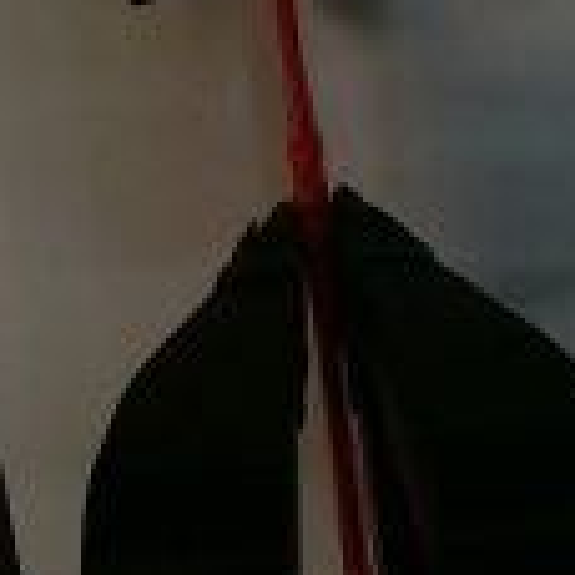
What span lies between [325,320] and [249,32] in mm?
65

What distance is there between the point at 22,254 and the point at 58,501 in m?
0.050

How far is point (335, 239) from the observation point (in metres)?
0.122

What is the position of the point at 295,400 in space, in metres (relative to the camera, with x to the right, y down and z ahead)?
(0.001, 0.009, 0.086)

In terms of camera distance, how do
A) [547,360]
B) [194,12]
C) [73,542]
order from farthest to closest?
[73,542] → [194,12] → [547,360]

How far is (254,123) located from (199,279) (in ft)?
0.104

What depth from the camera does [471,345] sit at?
9.2cm

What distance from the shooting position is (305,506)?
0.189m

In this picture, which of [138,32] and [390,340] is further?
[138,32]

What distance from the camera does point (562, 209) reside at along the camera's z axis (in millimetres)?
164

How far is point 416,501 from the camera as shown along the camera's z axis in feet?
0.271

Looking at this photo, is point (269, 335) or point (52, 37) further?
point (52, 37)

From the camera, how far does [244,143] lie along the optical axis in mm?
177

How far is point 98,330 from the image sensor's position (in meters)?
0.197

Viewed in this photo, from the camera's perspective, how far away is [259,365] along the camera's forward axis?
0.300 feet

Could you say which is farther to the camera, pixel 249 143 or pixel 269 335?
pixel 249 143

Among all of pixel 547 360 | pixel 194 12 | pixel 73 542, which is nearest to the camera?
pixel 547 360

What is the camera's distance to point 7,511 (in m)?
0.217

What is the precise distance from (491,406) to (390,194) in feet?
0.308

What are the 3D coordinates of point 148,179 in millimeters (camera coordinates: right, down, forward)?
(-33, -19, 185)

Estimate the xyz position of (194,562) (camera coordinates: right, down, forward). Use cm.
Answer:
(-0.8, 1.8, 7.3)

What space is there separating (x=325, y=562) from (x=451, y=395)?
114mm

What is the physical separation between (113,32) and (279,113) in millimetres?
42
